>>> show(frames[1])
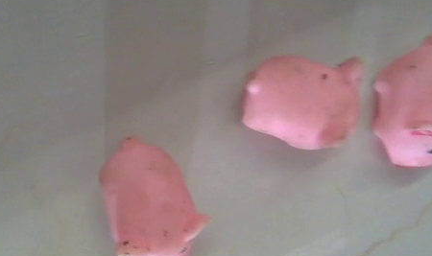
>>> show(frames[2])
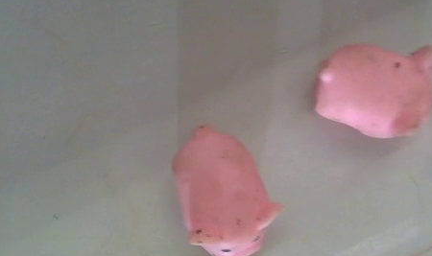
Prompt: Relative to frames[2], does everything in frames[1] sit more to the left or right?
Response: Left

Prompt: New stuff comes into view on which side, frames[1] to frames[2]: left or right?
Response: Left

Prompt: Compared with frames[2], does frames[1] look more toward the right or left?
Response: Right

